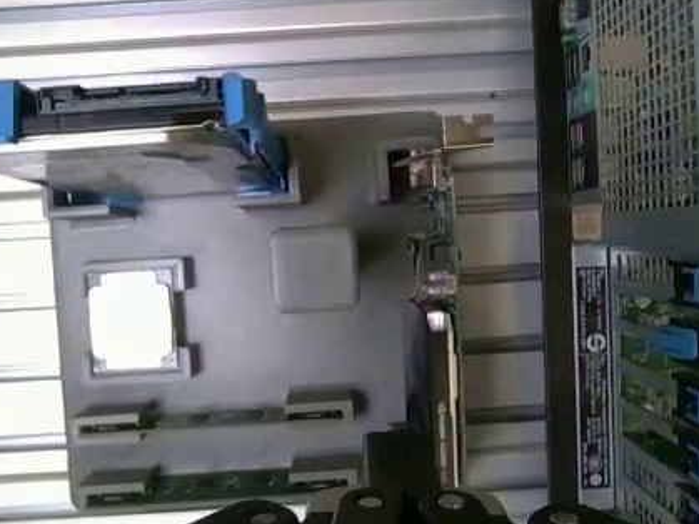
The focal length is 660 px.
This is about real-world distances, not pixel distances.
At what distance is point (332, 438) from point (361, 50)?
214 millimetres

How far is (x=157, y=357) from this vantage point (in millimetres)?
345

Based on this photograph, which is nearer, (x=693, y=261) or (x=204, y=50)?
(x=693, y=261)

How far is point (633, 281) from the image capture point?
32.2cm

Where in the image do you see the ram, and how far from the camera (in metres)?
(224, 483), 0.353 metres

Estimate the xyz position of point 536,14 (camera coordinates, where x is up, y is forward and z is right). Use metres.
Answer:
(0.131, 0.345, 0.099)

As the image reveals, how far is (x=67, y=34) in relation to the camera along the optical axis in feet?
1.19

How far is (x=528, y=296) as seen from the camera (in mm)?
368

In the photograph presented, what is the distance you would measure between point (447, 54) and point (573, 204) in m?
0.11

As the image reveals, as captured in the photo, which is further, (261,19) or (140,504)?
(261,19)

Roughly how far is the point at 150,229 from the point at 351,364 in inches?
5.17

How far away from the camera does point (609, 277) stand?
34.8 cm

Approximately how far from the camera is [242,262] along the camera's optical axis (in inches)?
14.06

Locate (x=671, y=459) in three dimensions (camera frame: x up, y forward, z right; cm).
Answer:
(-8.7, 28.8, 14.1)

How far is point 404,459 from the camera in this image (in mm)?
133

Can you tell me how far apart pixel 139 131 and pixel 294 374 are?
7.32 inches

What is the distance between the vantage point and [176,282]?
1.141ft

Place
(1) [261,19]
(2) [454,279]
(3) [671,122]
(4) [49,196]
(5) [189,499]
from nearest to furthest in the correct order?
(3) [671,122], (2) [454,279], (4) [49,196], (5) [189,499], (1) [261,19]
